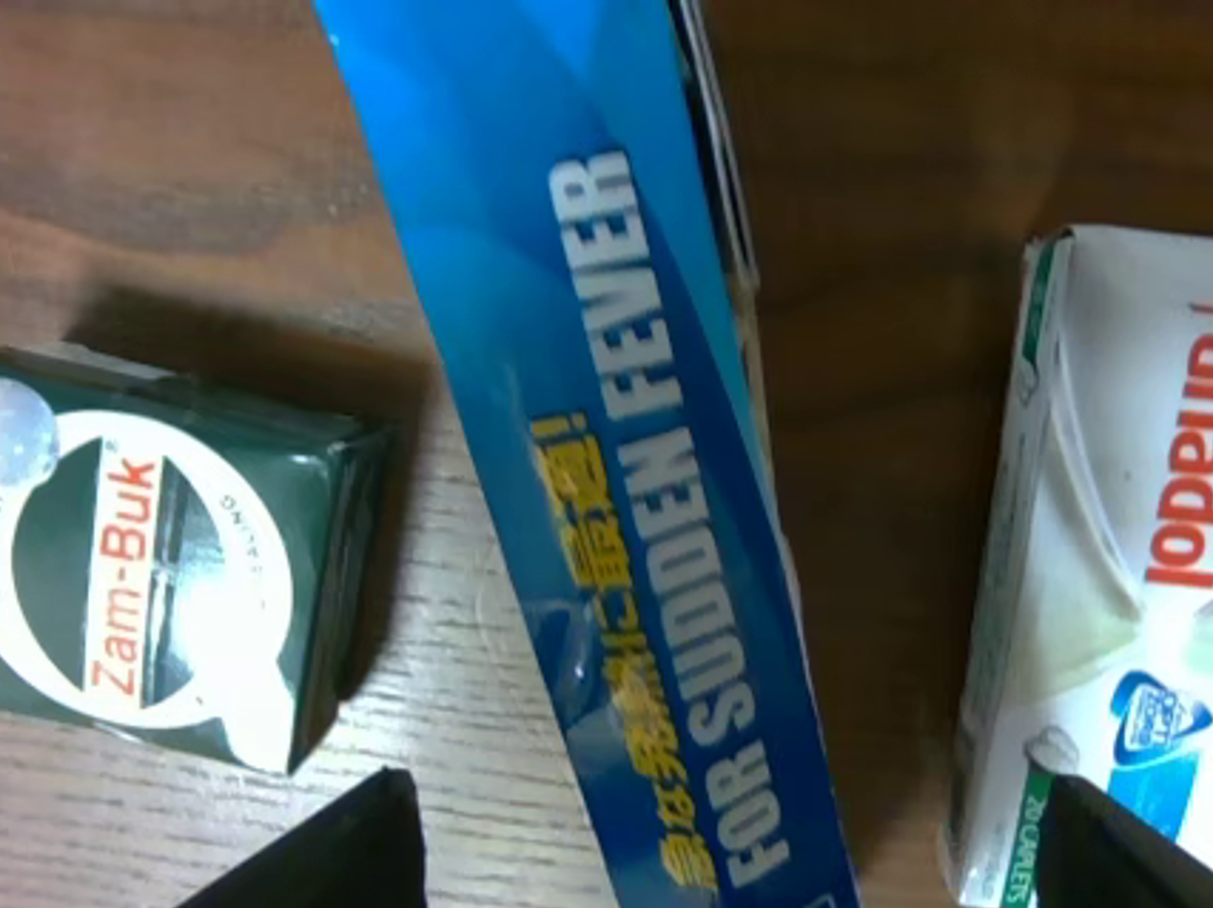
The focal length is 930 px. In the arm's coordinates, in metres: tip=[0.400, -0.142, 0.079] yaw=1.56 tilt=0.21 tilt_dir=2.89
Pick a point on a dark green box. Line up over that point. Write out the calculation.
Dark green box: at (163, 499)
Where the gripper would land: (727, 847)
Gap right in the image ~ -0.090 m
Gap up in the image ~ 0.022 m
Image right, in the arm's axes = (cos(yaw), sin(yaw)) = (cos(1.56), sin(1.56)) = (0.011, 1.000)
Image up, in the arm's axes = (-sin(yaw), cos(yaw)) = (-1.000, 0.011)
Move = gap right * image right + gap up * image up = -0.090 * (0.011, 1.000) + 0.022 * (-1.000, 0.011) = (-0.023, -0.090) m
Target = tip + move = (0.400, -0.142) + (-0.023, -0.090) = (0.377, -0.232) m
Distance to move = sqrt((-0.023)**2 + (-0.090)**2) = 0.093 m
Lined up already (within 0.02 m)? 0.093 >= 0.02, so no
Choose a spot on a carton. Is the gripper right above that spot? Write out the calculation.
Carton: at (1188, 337)
Where the gripper would land: (727, 847)
Gap right in the image ~ 0.073 m
Gap up in the image ~ 0.049 m
Image right, in the arm's axes = (cos(yaw), sin(yaw)) = (cos(1.56), sin(1.56)) = (0.011, 1.000)
Image up, in the arm's axes = (-sin(yaw), cos(yaw)) = (-1.000, 0.011)
Move = gap right * image right + gap up * image up = 0.073 * (0.011, 1.000) + 0.049 * (-1.000, 0.011) = (-0.048, 0.074) m
Target = tip + move = (0.400, -0.142) + (-0.048, 0.074) = (0.352, -0.068) m
Distance to move = sqrt((-0.048)**2 + 0.074**2) = 0.088 m
Lined up (within 0.02 m)? 0.088 >= 0.02, so no
